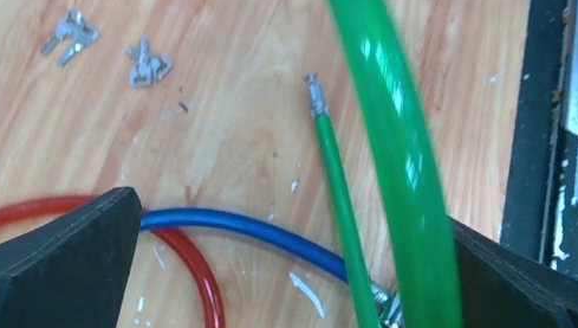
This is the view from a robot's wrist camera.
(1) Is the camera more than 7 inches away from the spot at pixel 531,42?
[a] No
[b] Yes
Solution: [b]
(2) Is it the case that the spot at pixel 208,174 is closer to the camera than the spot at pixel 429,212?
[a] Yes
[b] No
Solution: [b]
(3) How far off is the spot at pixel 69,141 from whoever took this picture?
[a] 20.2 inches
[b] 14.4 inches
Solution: [b]
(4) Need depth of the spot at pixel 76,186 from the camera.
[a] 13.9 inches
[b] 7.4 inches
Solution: [a]
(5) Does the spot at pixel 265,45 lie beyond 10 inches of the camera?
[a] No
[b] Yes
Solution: [b]
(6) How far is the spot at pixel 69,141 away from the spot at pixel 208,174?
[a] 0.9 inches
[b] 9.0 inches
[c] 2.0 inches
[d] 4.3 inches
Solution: [d]
